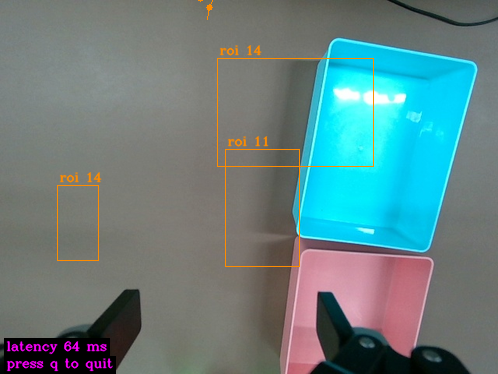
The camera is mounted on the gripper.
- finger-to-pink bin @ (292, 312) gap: 441 millimetres.
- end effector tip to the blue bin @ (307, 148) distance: 383 millimetres.
